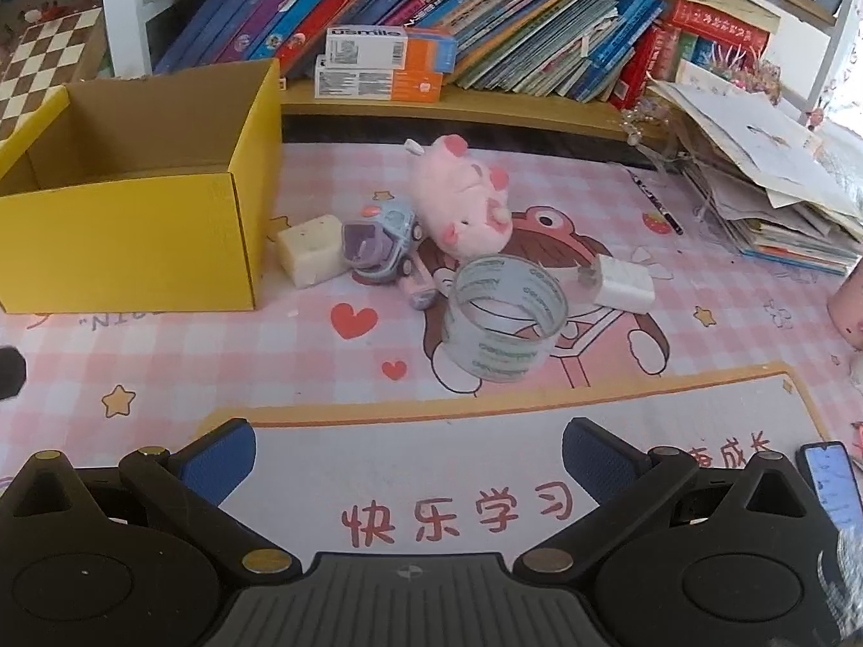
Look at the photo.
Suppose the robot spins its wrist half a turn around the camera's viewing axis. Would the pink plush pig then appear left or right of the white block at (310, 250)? Left.
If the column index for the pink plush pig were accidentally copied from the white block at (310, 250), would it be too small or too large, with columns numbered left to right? Too small.
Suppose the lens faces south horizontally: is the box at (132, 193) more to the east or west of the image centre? East.
